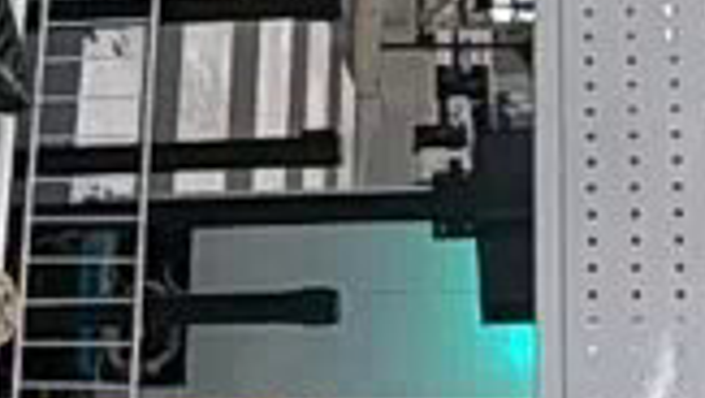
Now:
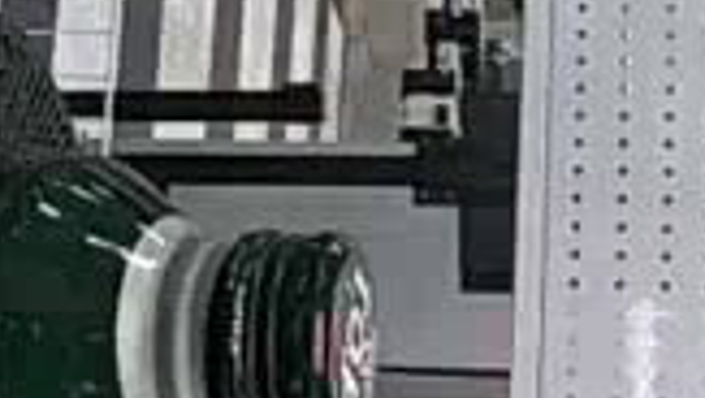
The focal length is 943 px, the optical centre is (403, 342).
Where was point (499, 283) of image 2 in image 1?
[518, 312]
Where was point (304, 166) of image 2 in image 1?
[322, 205]
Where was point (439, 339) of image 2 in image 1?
[463, 374]
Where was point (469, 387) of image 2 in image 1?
out of view
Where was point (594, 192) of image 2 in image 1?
[608, 183]
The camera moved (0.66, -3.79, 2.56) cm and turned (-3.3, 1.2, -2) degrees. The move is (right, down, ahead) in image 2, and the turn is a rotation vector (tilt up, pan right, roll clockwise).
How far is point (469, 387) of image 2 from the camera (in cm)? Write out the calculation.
Same point in image 1: out of view, so can't triangulate
Depth by eye ≈ 220.7 cm
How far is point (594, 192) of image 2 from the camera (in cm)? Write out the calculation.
Same point in image 1: (608, 183)
Lens distortion: small
Without the rotation = (608, 183) rotated by (3.3, -1.2, 2) degrees = (596, 134)
Parallax in y = 134 - 192 = -58 px
Pixels from centre = 134 - 342 = -208 px
Depth = (focal length * move down - pixels from centre * move ahead) / parallax = (943 * (-3.79) - (-208) * 2.56) / (-58) = (-3573.97 - (-532.48)) / (-58) = -3041.49 / (-58) = 52.4 cm
